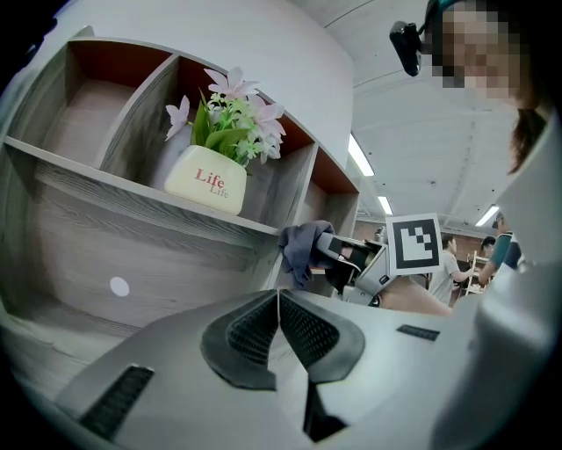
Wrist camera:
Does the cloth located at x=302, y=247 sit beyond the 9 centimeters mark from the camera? Yes
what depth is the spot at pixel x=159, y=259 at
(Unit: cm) 21.9 centimeters
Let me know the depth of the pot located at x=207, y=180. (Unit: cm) 15.6 centimeters
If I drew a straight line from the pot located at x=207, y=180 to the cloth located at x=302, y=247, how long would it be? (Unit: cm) 15.8 centimeters
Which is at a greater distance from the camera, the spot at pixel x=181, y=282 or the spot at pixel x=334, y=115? The spot at pixel x=334, y=115
